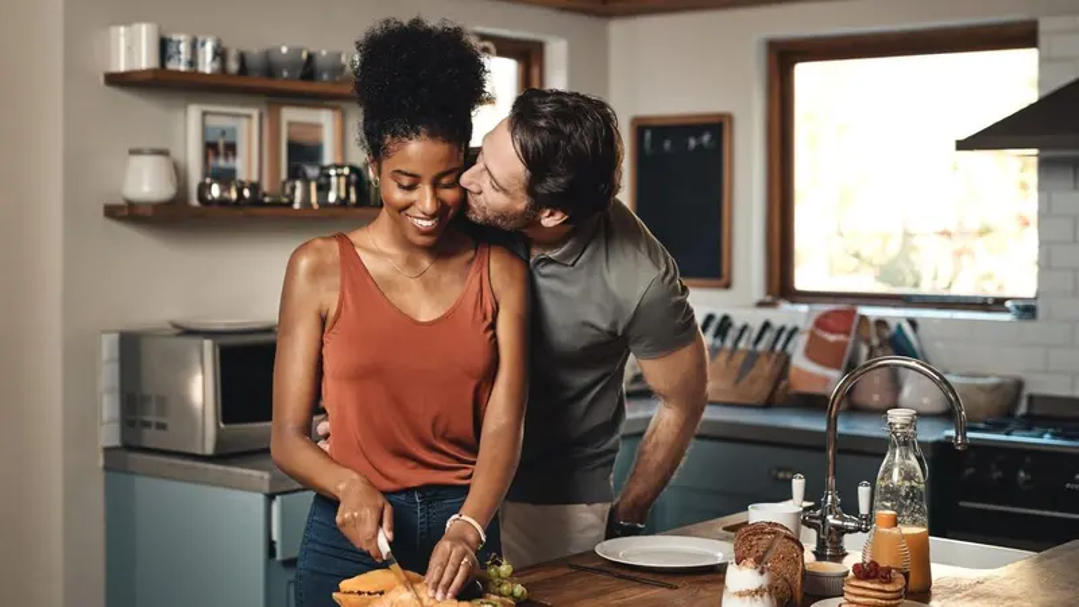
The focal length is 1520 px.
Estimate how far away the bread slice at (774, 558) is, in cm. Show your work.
Edges: (777, 522), (777, 606)
Real size across the line of sight ≈ 13.5 cm
Apparent size = 606 - 522 = 84 px
Depth = focal length * real size / apparent size = 1520 * 13.5 / 84 = 244.3 cm
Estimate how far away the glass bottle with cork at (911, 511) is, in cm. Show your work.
Edges: (901, 408), (908, 595)
Real size across the line of sight ≈ 32.6 cm
Apparent size = sqrt((908 - 901)^2 + (595 - 408)^2) = 187 px
Depth = focal length * real size / apparent size = 1520 * 32.6 / 187 = 265.0 cm
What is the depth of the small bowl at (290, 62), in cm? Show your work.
Edges: (266, 58), (308, 58)
Real size across the line of sight ≈ 12.3 cm
Apparent size = 308 - 266 = 42 px
Depth = focal length * real size / apparent size = 1520 * 12.3 / 42 = 445.1 cm
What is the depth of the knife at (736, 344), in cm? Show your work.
Edges: (746, 323), (728, 360)
Real size across the line of sight ≈ 14.8 cm
Apparent size = sqrt((746 - 728)^2 + (360 - 323)^2) = 41 px
Depth = focal length * real size / apparent size = 1520 * 14.8 / 41 = 548.7 cm
